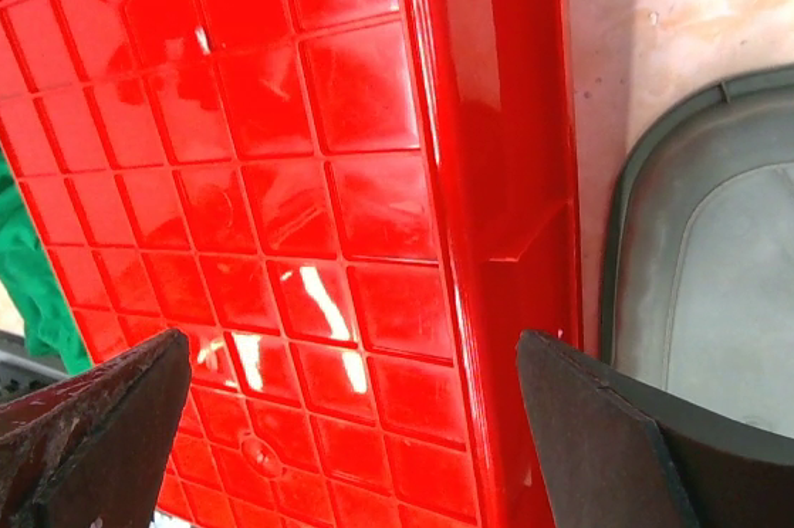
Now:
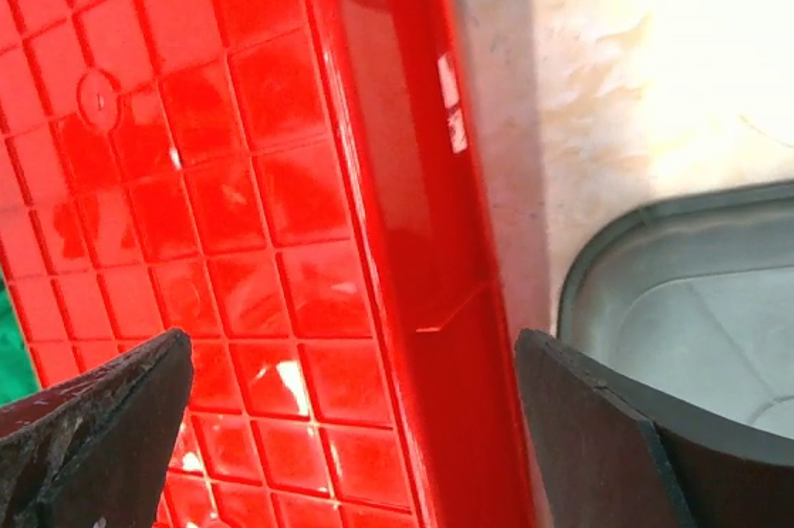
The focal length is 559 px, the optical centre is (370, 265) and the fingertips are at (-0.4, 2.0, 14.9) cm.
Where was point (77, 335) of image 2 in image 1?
[97, 240]
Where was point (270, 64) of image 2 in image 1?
out of view
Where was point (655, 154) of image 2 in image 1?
[748, 14]
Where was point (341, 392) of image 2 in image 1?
[395, 321]
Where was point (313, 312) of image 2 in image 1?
[366, 232]
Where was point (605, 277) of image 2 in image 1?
[676, 162]
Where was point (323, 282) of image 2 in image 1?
[380, 199]
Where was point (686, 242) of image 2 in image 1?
[786, 119]
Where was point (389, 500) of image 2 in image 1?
[442, 434]
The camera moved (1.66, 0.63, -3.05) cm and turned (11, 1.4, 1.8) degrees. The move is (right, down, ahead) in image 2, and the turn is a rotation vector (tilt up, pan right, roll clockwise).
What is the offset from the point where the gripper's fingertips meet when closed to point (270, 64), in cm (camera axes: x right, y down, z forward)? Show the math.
In image 1: out of view, so can't triangulate
Estimated depth ≈ 19.5 cm
Right of the camera = (x - centre x) * depth / focal length = (270 - 370) * 19.5 / 559 = -3.5 cm
Down from the camera = (y - centre y) * depth / focal length = (64 - 265) * 19.5 / 559 = -7.0 cm
Offset = (right, down, depth) - fingertips = (-3.5, -7.0, 19.5) - (-0.4, 2.0, 14.9) = (-3.1, -9.0, 4.6) cm
Between the fingers? no
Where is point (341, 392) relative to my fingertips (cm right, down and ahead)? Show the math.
In image 1: (395, 321)
Lens distortion: small
Without the rotation = (395, 321) rotated by (-11, -1.4, -1.8) degrees = (386, 432)
Shift in x = 386 - 341 = 45 px
Pixels from centre = 386 - 370 = 16 px
Depth = (focal length * move right - pixels from centre * move ahead) / shift = (559 * 1.66 - 16 * (-3.05)) / 45 = (927.94 - (-48.8)) / 45 = 976.74 / 45 = 21.7 cm
Right of the camera = (x - centre x) * depth / focal length = (341 - 370) * 21.7 / 559 = -1.1 cm
Down from the camera = (y - centre y) * depth / focal length = (392 - 265) * 21.7 / 559 = 4.9 cm
Offset = (right, down, depth) - fingertips = (-1.1, 4.9, 21.7) - (-0.4, 2.0, 14.9) = (-0.7, 2.9, 6.8) cm
Between the fingers? no
